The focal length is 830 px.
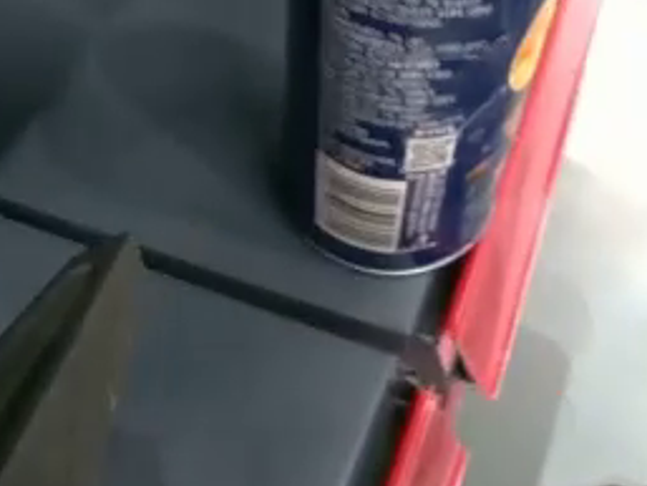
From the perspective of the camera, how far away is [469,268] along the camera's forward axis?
25.7 centimetres

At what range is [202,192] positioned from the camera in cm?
26.5

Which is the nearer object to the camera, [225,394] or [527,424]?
[225,394]

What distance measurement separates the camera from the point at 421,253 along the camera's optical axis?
0.245 meters

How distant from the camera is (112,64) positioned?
293 mm

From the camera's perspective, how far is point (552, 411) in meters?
1.176

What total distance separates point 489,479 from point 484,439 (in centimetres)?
6.1

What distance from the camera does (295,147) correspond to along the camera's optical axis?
235 mm

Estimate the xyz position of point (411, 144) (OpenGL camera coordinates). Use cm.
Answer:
(2.2, 2.4, -20.5)

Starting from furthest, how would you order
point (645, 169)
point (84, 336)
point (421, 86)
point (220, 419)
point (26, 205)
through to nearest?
point (645, 169) → point (26, 205) → point (220, 419) → point (421, 86) → point (84, 336)

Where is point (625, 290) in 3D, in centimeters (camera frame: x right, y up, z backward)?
(49.2, -7.9, -130.2)

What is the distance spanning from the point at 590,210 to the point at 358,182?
1.248m

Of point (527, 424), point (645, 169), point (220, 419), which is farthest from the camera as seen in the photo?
point (645, 169)

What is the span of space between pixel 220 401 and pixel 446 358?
6.7 cm

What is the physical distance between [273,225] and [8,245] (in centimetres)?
7.7

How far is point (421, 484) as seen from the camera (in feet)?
0.746

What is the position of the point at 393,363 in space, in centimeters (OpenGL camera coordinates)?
(2.1, -3.5, -23.3)

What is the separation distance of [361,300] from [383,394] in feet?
0.099

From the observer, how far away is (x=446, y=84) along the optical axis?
19.0cm

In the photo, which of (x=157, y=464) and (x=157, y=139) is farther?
(x=157, y=139)

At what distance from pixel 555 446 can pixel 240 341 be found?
1017mm

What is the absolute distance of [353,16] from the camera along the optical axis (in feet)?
0.592

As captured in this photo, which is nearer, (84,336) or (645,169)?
(84,336)
